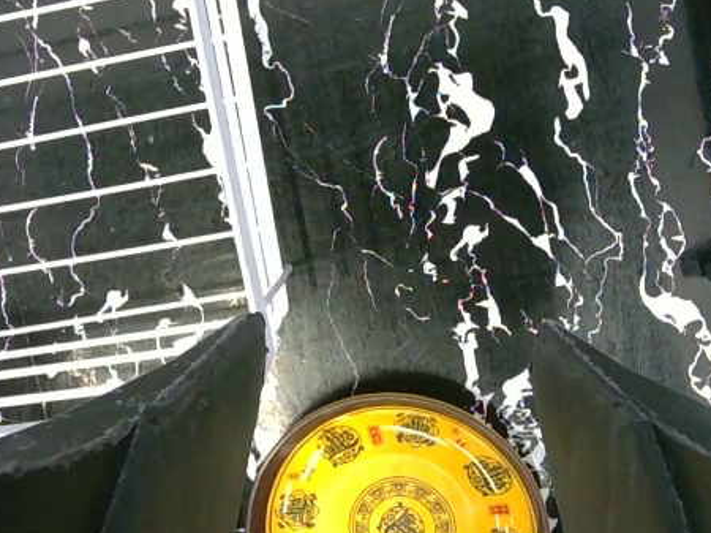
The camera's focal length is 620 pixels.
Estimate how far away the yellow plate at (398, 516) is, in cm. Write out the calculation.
Actual span ≈ 14.8 cm
Opposite edges: (250, 510), (544, 510)
Span in pixels = 544 − 250 = 294 px
Depth = focal length × actual span / span in pixels = 620 × 14.8 / 294 = 31.2 cm
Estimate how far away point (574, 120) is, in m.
0.294
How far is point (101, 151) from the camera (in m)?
0.319
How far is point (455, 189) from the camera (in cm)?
30.3
